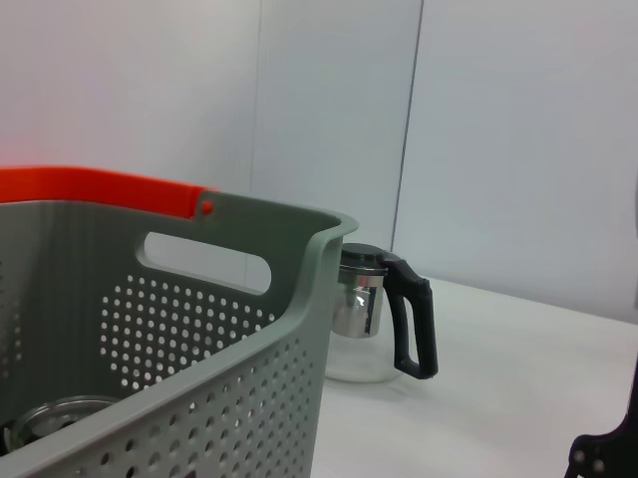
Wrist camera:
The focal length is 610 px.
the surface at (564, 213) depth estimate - 88.1cm
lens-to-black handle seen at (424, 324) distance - 54.2cm
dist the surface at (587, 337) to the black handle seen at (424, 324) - 34.1cm
